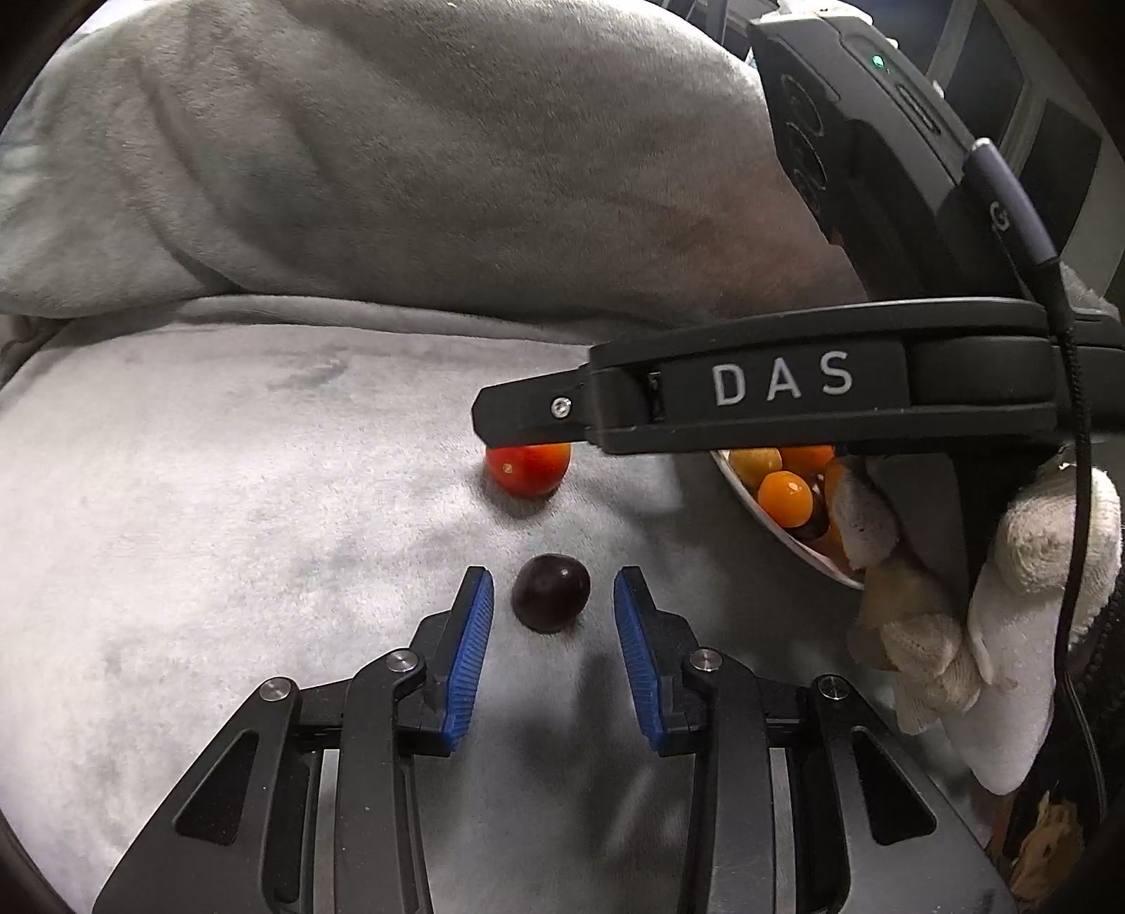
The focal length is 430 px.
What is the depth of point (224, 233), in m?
0.141
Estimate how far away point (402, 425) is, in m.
0.166
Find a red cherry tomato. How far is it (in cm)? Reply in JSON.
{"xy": [533, 471], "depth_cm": 15.0}
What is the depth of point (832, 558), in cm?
16.9
